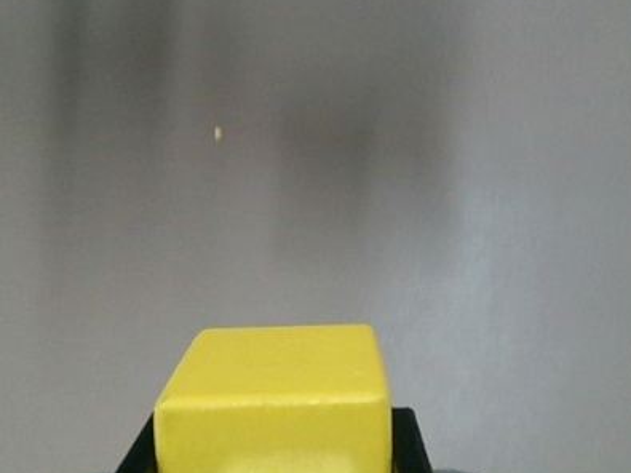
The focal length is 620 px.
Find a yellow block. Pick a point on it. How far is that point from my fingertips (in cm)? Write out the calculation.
Where the fingertips would meet: pixel (282, 438), depth ≈ 16.4 cm
Yellow block: pixel (272, 419), depth ≈ 12.9 cm
Forward = object depth - fingertip depth = 12.9 - 16.4 = -3.5 cm
Right of the fingertips ≈ 0.0 cm
Down from the fingertips ≈ -1.7 cm
Straight-line distance = √(forward² + right² + down²) = √((-3.5)² + 0.0² + (-1.7)²) = 3.9 cm
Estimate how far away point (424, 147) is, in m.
0.35
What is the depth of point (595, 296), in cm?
34.7
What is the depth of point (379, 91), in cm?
35.7
